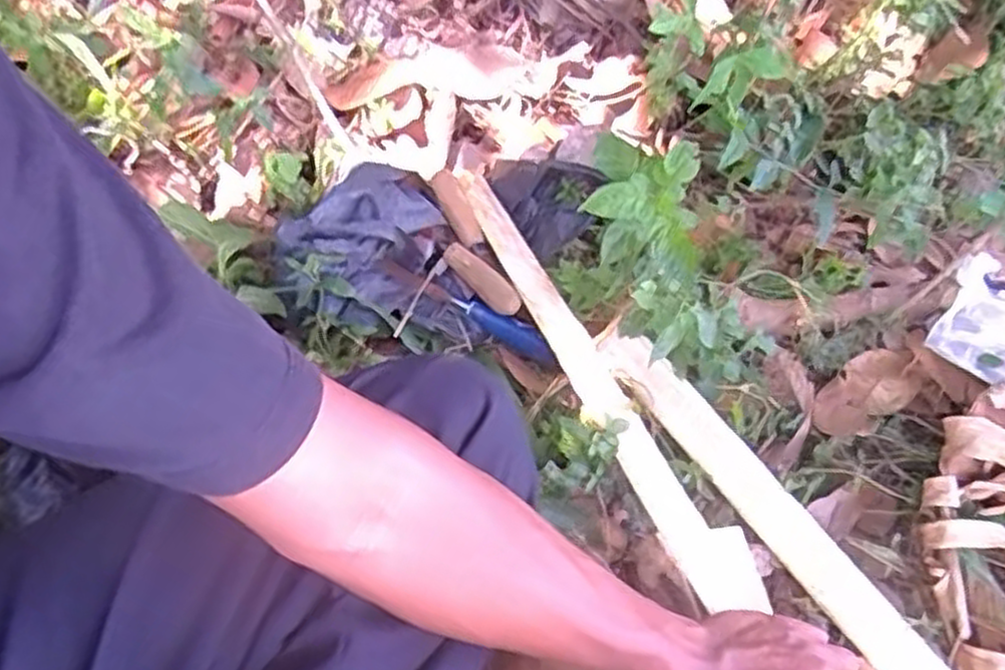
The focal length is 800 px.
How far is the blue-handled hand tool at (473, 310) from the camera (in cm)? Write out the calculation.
Edge pixels: (384, 269), (553, 354)
Actual span parallel to the image plane ≈ 16.9 cm
Apparent span = √((553 − 384)² + (354 − 269)²) = 189 px
Distance = focal length × actual span ÷ apparent span = 800 × 16.9 ÷ 189 = 71.5 cm
